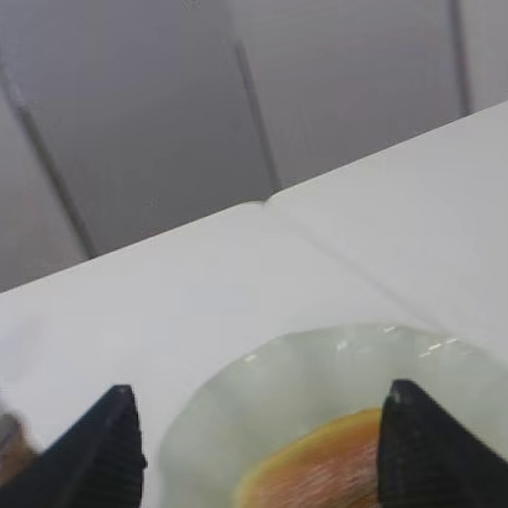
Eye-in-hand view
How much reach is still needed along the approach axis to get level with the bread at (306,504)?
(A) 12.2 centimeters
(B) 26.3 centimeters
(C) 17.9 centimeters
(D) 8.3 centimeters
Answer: A
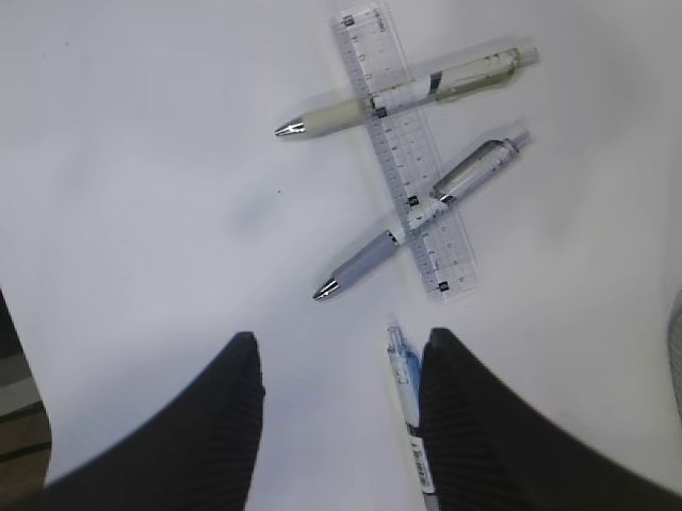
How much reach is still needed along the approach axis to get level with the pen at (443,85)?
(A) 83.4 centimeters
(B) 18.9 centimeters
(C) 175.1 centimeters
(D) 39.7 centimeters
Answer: B
